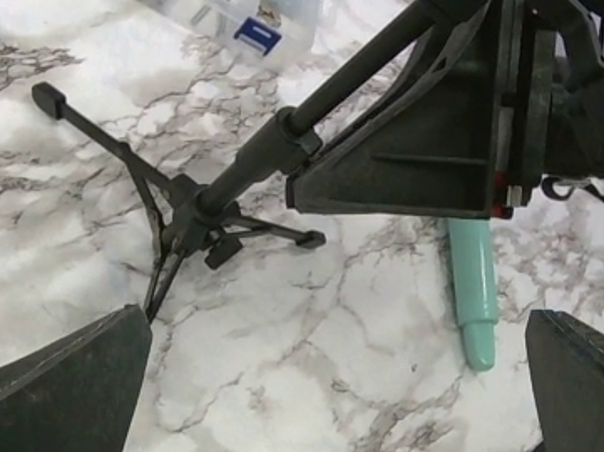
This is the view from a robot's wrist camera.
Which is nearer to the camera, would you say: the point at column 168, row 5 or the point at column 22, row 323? The point at column 22, row 323.
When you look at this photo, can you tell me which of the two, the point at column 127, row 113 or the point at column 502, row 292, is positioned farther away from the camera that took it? The point at column 502, row 292.
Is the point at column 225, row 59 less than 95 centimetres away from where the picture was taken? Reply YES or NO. YES.
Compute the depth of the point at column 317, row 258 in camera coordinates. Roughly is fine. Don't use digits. Forty-six centimetres.
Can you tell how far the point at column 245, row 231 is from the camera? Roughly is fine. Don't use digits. Forty-two centimetres.
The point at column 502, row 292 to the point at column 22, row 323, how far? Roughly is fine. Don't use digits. Thirty-eight centimetres.
